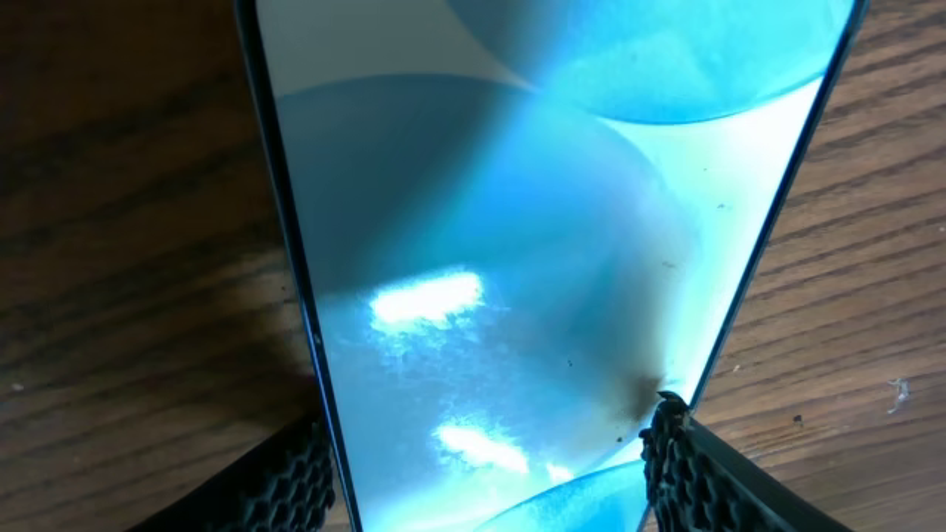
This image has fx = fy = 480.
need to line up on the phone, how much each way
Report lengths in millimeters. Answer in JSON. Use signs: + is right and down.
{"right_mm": 10, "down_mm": -57}

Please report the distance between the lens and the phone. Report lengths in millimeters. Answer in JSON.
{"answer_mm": 68}

